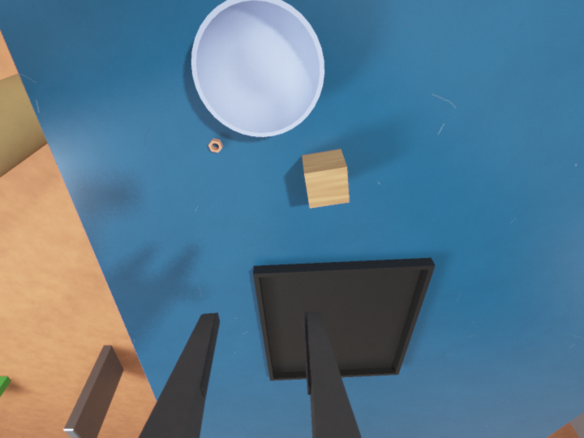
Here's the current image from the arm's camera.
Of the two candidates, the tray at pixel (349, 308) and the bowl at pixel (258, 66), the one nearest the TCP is the bowl.
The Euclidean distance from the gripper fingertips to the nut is 186mm.
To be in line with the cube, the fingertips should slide 41mm right.
